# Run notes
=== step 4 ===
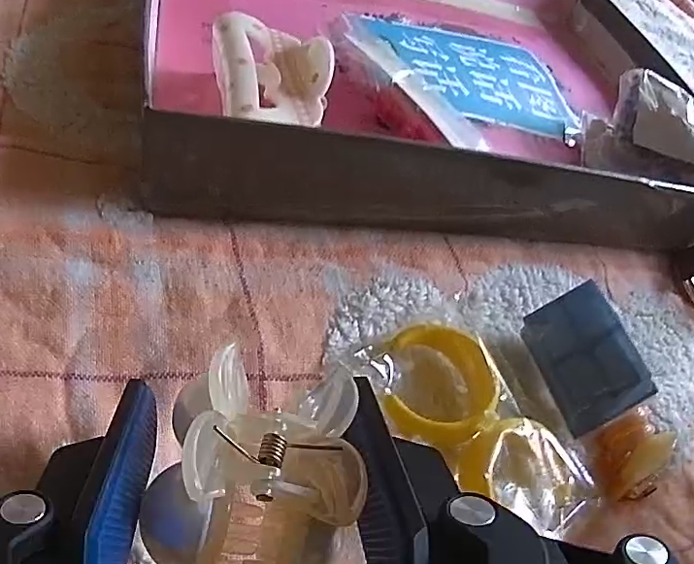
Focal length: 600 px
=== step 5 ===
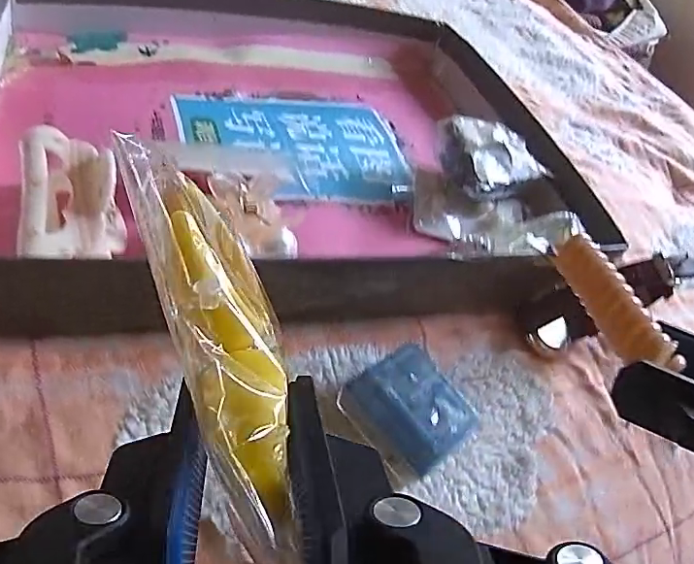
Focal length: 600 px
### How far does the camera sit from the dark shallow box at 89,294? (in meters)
It's about 0.178 m away.

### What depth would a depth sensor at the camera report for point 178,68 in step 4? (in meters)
It's about 0.222 m away.

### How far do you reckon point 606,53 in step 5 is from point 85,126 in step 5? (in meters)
approx 0.602 m

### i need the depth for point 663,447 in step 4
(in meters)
0.170 m or so.

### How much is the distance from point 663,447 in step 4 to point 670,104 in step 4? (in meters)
Best guess: 0.167 m.

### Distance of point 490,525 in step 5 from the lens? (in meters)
0.206 m.

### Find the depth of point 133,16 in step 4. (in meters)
Its depth is about 0.241 m.

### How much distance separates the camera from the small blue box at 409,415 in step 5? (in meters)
Somewhere near 0.199 m.

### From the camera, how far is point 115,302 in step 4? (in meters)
I'd estimate 0.155 m.

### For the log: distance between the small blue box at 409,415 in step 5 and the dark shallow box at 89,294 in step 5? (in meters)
I get 0.113 m.

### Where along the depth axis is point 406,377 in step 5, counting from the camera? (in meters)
About 0.210 m from the camera.

